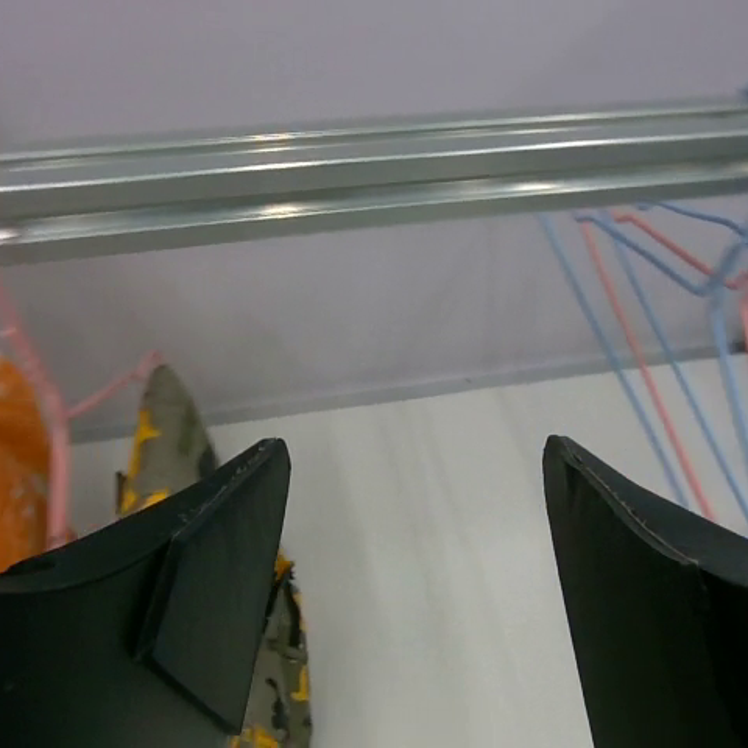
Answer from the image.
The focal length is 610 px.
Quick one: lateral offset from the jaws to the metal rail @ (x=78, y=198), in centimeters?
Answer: 11.2 cm to the left to line up with the metal rail @ (x=78, y=198).
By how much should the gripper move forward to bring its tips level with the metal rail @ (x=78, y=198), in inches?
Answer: Around 3.6 in forward.
